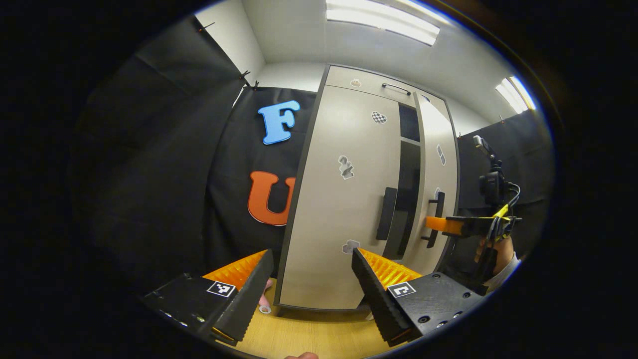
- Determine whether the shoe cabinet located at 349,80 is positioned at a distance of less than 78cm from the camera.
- yes
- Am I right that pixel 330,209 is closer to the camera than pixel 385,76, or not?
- yes
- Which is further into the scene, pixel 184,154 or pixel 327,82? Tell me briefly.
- Pixel 184,154, it's more distant.
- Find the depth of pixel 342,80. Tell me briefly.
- It's roughly 41.8cm from the lens.
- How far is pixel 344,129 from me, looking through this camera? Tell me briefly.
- Pixel 344,129 sits about 38.4cm away.
